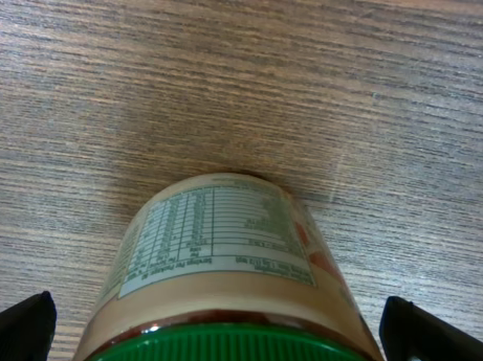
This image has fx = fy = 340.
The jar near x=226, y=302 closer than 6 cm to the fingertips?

yep

